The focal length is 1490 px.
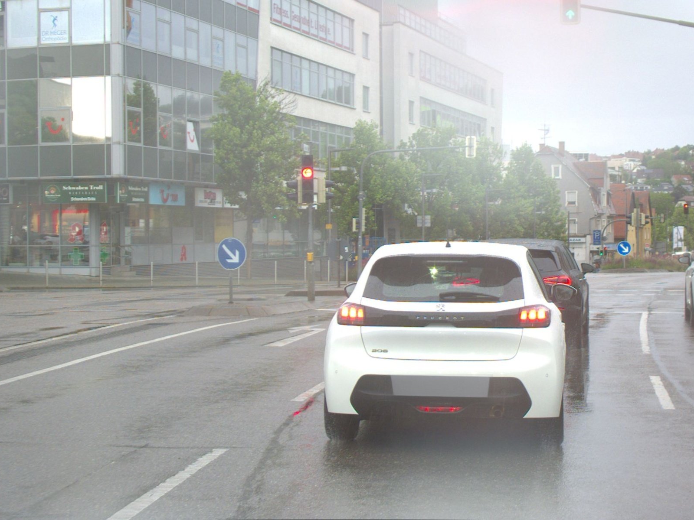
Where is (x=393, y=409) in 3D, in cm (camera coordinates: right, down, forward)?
(31, 99, 986)

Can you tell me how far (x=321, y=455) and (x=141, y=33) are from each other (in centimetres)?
5612

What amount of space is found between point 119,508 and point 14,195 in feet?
196

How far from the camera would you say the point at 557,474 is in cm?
965

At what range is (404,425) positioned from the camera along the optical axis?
33.0ft

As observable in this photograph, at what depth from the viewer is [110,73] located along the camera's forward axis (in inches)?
2508

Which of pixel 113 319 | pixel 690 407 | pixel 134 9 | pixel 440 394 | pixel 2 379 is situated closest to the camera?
pixel 440 394

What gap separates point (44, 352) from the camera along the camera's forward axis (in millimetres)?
17743

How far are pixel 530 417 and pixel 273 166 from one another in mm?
59449

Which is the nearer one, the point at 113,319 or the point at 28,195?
the point at 113,319

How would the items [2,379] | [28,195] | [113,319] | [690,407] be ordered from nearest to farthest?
[690,407] < [2,379] < [113,319] < [28,195]

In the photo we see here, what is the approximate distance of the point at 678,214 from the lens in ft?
202

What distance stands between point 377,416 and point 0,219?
71.6 metres

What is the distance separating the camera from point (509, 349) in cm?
989

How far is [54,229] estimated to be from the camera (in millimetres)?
73676

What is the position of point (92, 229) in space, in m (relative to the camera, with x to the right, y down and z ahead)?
(-11.31, -1.38, 65.97)

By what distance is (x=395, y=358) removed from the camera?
999 cm

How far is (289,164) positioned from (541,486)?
59.5 meters

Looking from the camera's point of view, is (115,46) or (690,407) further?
(115,46)

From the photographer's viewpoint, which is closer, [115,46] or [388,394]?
[388,394]

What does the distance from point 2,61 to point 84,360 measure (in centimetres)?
5145

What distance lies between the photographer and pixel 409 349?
9.94 m

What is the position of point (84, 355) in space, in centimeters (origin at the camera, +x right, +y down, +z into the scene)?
(-302, 110, 1708)
